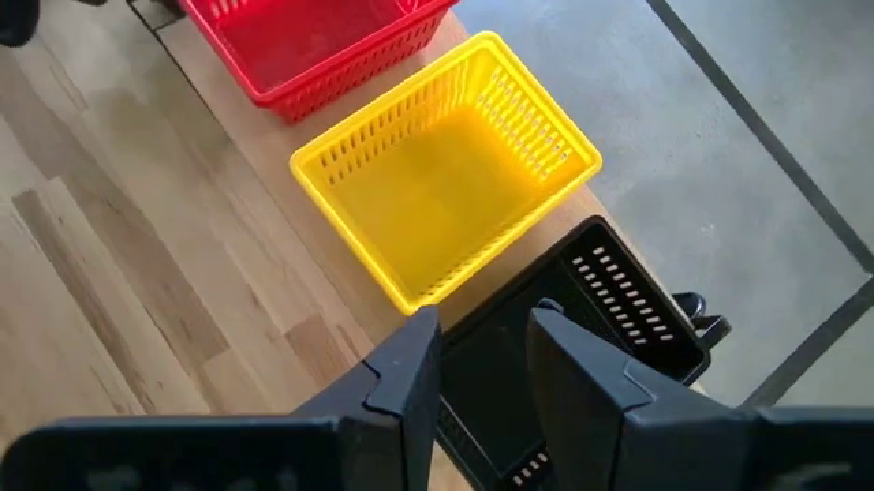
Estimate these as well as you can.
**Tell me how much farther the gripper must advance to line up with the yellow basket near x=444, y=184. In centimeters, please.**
21.1

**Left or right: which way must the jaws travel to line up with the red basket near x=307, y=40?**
left

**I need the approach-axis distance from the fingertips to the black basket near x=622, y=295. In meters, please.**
0.162

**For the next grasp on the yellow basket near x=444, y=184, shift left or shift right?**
left

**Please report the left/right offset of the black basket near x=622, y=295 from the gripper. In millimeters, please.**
right 105

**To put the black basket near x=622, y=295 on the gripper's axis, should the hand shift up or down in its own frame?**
down

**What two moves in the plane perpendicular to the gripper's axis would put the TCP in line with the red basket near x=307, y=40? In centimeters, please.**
left 11.4; up 8.5

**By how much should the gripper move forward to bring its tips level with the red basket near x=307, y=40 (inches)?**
10.7

